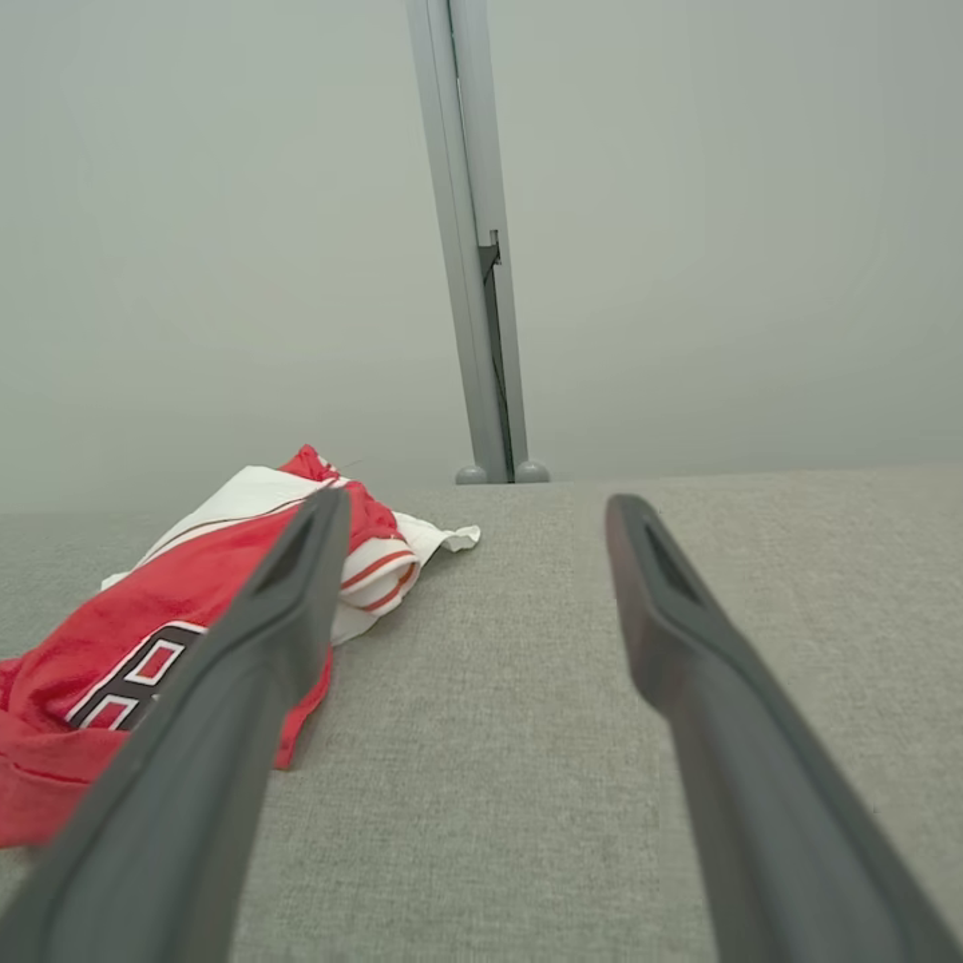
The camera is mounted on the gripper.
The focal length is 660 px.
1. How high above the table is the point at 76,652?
Its height is 5cm.
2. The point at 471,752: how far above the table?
Its height is 0cm.
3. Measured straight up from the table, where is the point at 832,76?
Its height is 23cm.
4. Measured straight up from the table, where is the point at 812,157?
Its height is 17cm.
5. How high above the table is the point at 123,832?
Its height is 15cm.
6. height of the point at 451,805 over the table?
Its height is 0cm.
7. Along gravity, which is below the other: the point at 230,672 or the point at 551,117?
It's the point at 230,672.
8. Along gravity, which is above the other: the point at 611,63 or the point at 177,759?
The point at 611,63 is higher.
